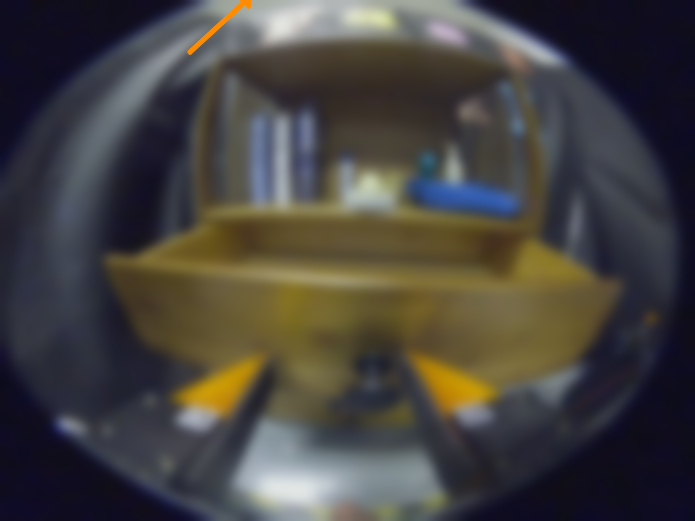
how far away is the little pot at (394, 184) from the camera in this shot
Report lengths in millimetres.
Approximately 520 millimetres
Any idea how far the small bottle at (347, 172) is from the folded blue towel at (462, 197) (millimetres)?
Approximately 296 millimetres
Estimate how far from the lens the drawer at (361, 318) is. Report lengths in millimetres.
Approximately 136 millimetres
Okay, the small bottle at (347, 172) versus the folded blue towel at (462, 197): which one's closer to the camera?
The folded blue towel
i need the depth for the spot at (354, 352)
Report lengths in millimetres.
Approximately 146 millimetres
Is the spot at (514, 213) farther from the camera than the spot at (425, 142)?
No
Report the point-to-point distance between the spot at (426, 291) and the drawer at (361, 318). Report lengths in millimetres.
Approximately 42 millimetres
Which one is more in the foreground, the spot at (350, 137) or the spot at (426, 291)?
The spot at (426, 291)
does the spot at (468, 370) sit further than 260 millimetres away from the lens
No
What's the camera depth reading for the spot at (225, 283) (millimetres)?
Approximately 136 millimetres
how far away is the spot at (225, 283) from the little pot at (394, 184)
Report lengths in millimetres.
Approximately 481 millimetres
